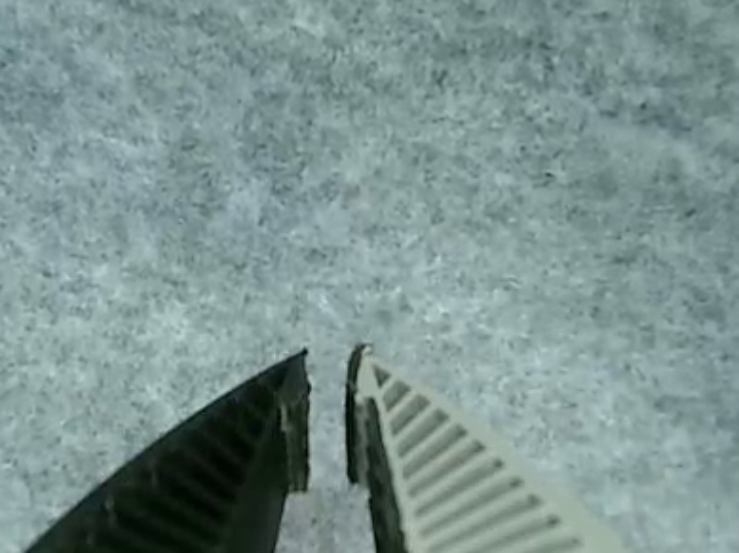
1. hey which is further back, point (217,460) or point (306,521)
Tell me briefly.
Of the pair point (217,460) and point (306,521), the one farther out is point (306,521).
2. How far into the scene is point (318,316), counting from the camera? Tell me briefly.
From the lens, point (318,316) is about 14.6 centimeters away.
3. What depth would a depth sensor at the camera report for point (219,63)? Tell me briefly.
From where the picture was taken, point (219,63) is about 13.8 centimeters away.
